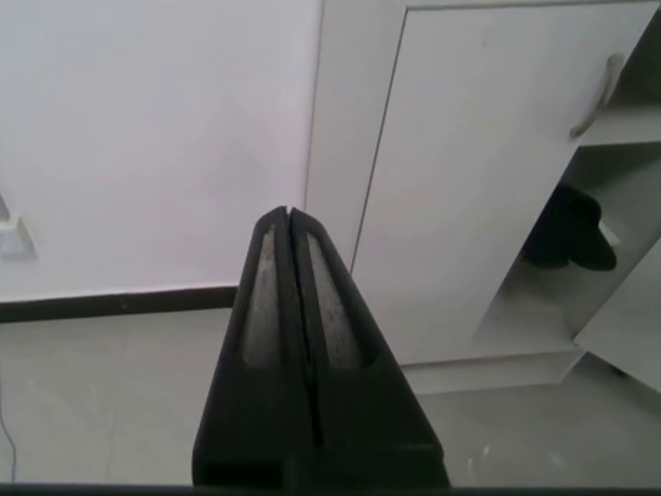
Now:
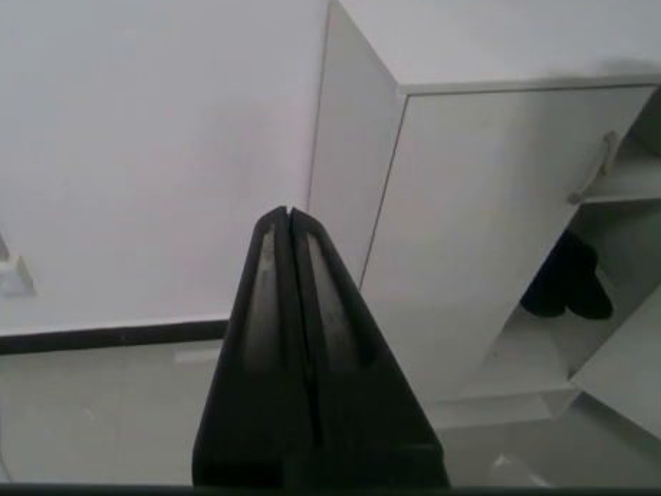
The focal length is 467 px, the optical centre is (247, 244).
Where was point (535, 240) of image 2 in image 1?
[538, 177]
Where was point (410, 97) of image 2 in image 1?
[409, 11]
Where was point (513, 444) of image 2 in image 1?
[517, 408]
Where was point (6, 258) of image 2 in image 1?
[6, 218]
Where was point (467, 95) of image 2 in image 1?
[469, 9]
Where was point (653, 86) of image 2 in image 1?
[657, 2]
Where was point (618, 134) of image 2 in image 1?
[622, 57]
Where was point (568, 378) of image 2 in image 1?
[571, 339]
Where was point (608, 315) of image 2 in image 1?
[611, 267]
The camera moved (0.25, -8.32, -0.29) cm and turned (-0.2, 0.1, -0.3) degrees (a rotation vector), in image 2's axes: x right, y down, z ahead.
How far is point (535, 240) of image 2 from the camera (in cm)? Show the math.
In image 1: (538, 177)
Lens distortion: small
Without the rotation = (538, 177) rotated by (0.2, -0.1, 0.3) degrees = (537, 177)
Parallax in y = 177 - 240 = -63 px
Pixels from centre = 177 - 244 = -67 px
Depth = (focal length * move down - pixels from centre * move ahead) / parallax = (467 * (-8.32) - (-67) * (-0.29)) / (-63) = (-3885.44 - 19.43) / (-63) = -3904.87 / (-63) = 62.0 cm
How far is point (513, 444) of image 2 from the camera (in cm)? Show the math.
In image 1: (517, 408)
Lens distortion: small
Without the rotation = (517, 408) rotated by (0.2, -0.1, 0.3) degrees = (515, 407)
Parallax in y = 407 - 444 = -37 px
Pixels from centre = 407 - 244 = 163 px
Depth = (focal length * move down - pixels from centre * move ahead) / parallax = (467 * (-8.32) - 163 * (-0.29)) / (-37) = (-3885.44 - (-47.27)) / (-37) = -3838.17 / (-37) = 103.7 cm
